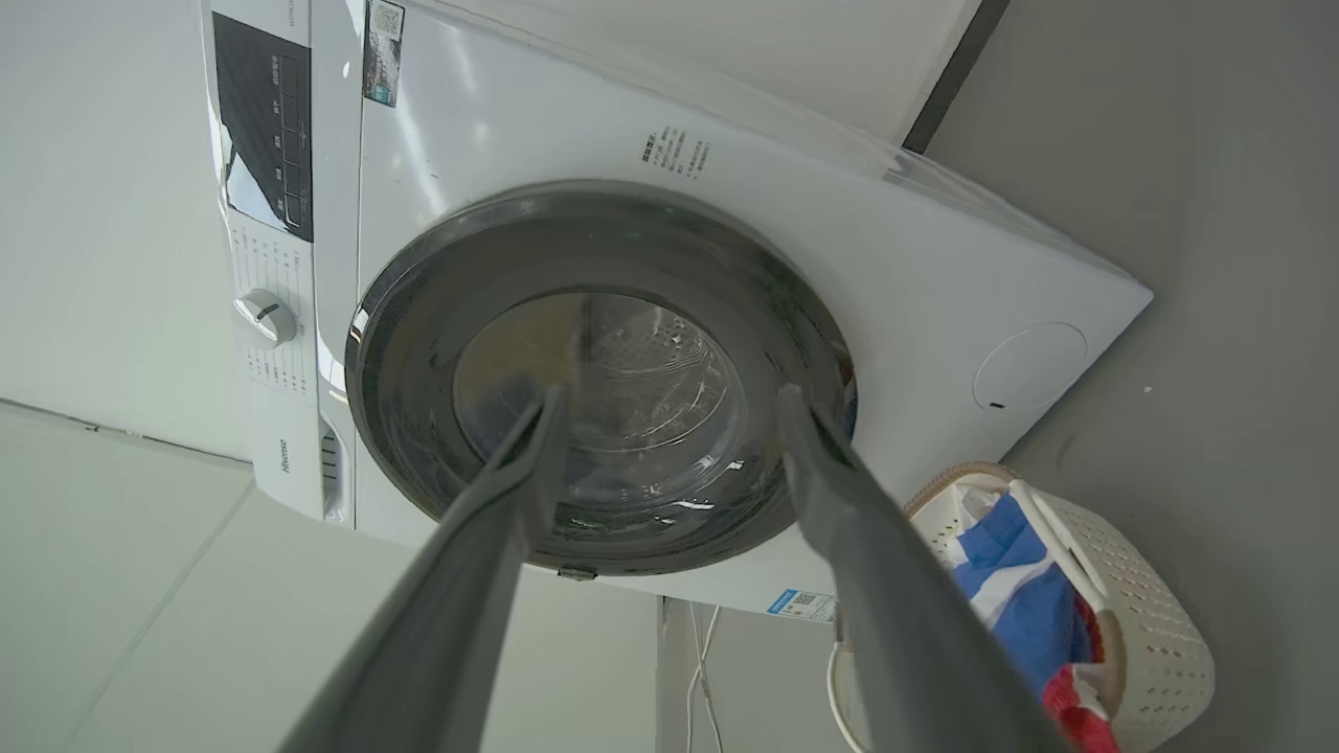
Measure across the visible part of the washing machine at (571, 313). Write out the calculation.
Actual size ~ 80.9 cm
Edge pixels: (223, 223), (1024, 431)
Size in pixels = sqrt((1024 - 223)**2 + (431 - 223)**2) = 828 px
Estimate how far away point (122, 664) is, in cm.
93.8
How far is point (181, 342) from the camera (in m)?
1.17
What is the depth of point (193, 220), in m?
0.99
